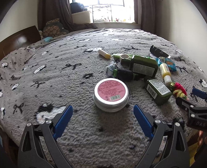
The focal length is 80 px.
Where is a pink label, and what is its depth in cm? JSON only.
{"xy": [111, 93], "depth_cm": 13.9}
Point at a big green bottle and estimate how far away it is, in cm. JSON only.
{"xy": [143, 66], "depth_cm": 18.7}
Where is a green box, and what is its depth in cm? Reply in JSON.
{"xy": [158, 90], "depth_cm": 13.5}
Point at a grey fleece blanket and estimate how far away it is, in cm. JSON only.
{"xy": [64, 80], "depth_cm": 22.1}
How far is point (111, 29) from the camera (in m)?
1.032
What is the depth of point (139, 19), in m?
1.166
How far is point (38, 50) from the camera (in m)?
0.613
